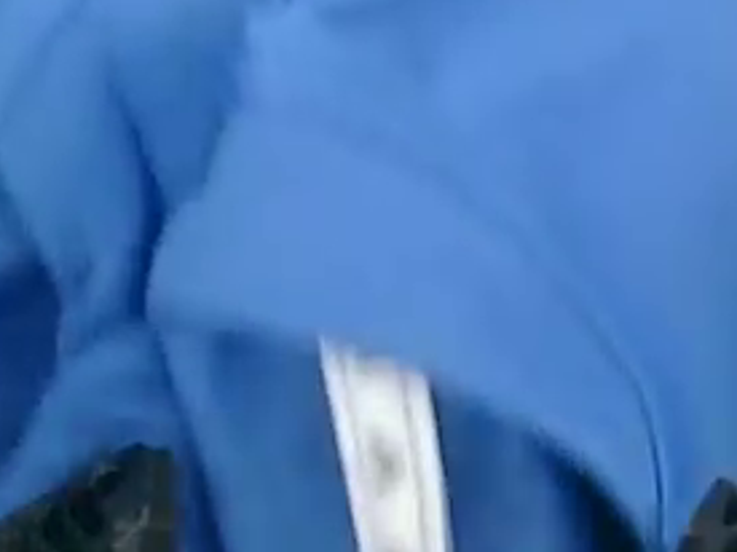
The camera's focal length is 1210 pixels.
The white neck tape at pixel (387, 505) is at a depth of 12.0cm.
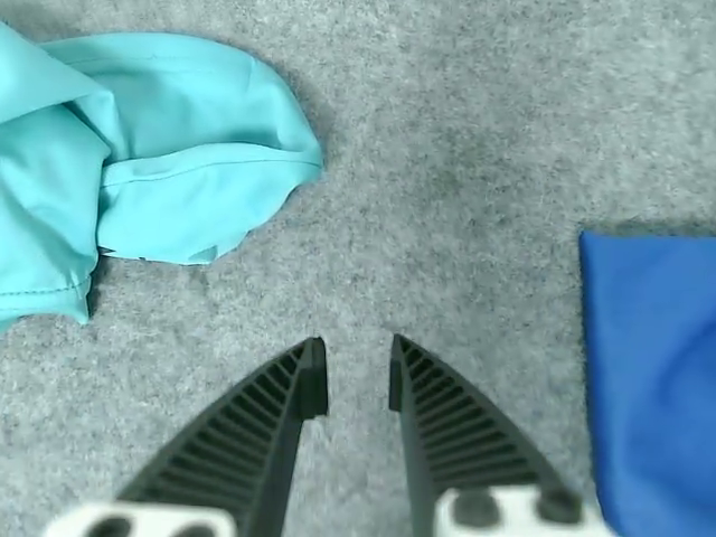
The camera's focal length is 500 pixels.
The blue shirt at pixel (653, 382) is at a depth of 24.1cm.
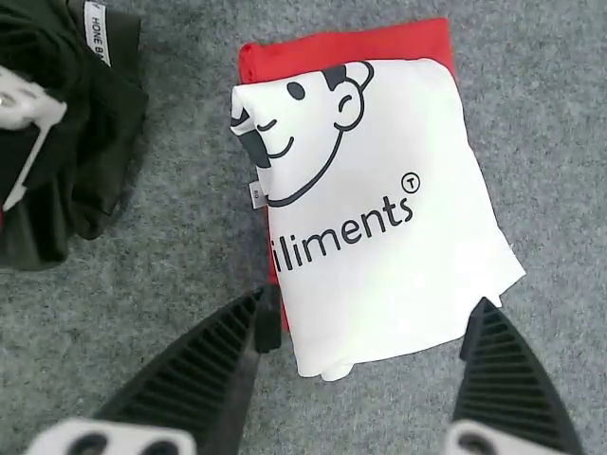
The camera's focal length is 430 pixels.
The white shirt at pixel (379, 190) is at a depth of 23.6cm.
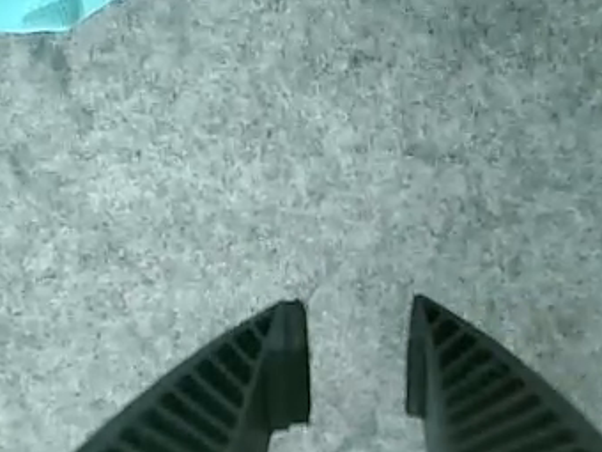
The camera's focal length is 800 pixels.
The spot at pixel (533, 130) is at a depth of 20.3cm.
